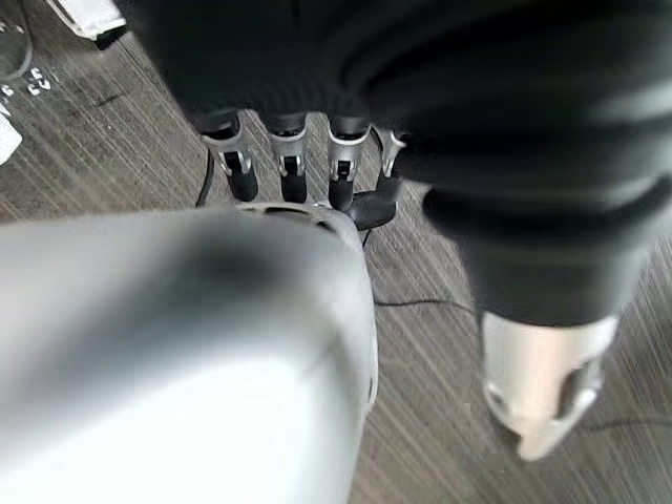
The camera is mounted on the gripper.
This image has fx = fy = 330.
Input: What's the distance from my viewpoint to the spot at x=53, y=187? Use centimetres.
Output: 56.5 centimetres.
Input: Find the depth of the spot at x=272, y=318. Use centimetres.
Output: 8.5 centimetres.
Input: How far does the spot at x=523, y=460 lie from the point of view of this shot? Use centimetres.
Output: 88.6 centimetres.
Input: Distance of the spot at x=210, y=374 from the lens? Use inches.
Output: 2.9 inches.
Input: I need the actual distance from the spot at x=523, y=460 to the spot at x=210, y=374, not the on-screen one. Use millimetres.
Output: 1075 millimetres.
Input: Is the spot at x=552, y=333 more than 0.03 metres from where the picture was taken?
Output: Yes.
